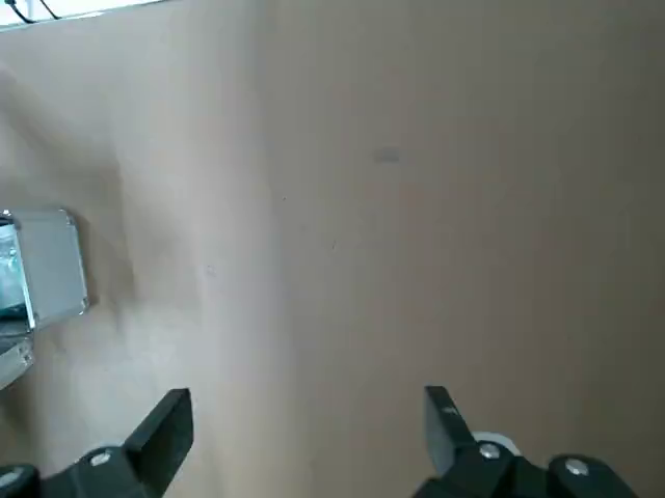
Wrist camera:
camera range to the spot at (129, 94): 0.59m.
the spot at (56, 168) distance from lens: 0.61m.
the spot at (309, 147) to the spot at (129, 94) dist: 0.28m.
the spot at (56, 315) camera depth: 0.55m.
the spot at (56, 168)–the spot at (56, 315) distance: 0.23m.
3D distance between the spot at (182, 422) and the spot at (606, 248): 0.63m.
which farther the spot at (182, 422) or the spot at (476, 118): The spot at (476, 118).
